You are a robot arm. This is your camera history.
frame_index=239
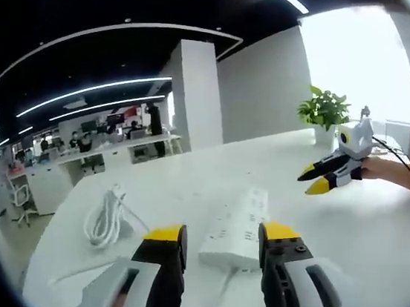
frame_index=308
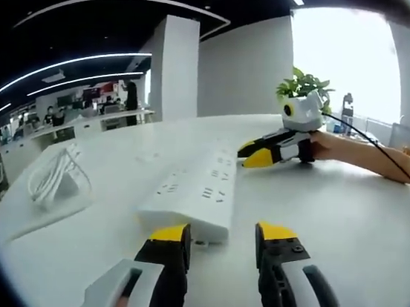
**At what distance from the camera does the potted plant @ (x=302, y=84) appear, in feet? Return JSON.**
{"estimate_ft": 2.4}

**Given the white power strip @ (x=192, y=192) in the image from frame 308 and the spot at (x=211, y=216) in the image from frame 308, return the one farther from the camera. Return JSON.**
{"estimate": "white power strip @ (x=192, y=192) in the image from frame 308"}

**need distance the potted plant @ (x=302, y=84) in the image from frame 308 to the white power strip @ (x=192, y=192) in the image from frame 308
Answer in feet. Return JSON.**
{"estimate_ft": 3.0}

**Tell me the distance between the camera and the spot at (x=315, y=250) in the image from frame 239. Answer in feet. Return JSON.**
{"estimate_ft": 0.5}

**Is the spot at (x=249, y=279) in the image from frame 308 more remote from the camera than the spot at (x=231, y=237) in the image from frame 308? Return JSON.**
{"estimate": false}

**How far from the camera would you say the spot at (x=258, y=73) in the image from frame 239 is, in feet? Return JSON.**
{"estimate_ft": 8.7}

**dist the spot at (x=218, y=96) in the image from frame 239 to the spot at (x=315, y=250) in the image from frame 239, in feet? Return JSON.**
{"estimate_ft": 9.8}

